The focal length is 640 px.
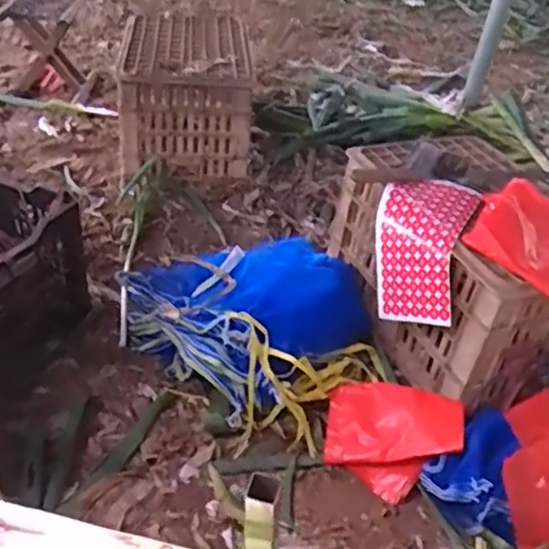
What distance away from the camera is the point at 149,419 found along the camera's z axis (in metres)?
1.053

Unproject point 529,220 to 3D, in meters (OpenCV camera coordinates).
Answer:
(0.423, -0.089, 1.069)

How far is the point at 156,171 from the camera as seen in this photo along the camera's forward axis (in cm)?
157.8

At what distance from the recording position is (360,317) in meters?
1.294

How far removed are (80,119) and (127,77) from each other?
427 millimetres

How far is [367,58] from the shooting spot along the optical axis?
2494mm

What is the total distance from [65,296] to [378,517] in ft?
2.154

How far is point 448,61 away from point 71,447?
224.7cm

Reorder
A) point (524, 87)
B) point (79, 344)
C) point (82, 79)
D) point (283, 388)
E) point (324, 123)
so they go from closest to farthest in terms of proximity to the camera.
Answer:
1. point (283, 388)
2. point (79, 344)
3. point (324, 123)
4. point (82, 79)
5. point (524, 87)

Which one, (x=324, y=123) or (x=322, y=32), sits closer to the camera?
(x=324, y=123)

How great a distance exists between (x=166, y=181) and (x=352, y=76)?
1.005m

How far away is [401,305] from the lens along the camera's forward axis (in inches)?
43.73

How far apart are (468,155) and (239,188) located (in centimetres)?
58.2

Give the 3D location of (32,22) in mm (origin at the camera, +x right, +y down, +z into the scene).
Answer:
(-702, -730, 1852)

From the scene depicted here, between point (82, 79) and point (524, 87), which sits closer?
point (82, 79)

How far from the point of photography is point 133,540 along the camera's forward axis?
0.596 meters

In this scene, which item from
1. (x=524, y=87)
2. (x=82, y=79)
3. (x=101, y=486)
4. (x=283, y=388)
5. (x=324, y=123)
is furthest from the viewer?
(x=524, y=87)

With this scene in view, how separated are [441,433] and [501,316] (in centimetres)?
21.0

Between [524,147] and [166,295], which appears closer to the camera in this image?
[166,295]

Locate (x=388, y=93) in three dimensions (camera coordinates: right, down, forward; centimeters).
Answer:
(39.3, -62.2, 221.8)

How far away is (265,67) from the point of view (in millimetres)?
2281

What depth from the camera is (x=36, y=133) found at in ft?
5.649

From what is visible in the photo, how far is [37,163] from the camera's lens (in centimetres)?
167.7
